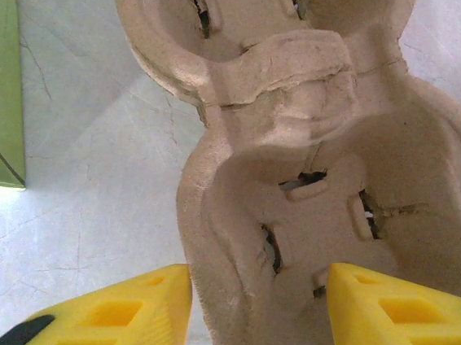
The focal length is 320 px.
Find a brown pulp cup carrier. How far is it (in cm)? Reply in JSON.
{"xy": [330, 159], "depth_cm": 13.5}
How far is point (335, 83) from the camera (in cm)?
10.2
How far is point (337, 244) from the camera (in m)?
0.133
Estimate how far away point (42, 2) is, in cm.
15.6
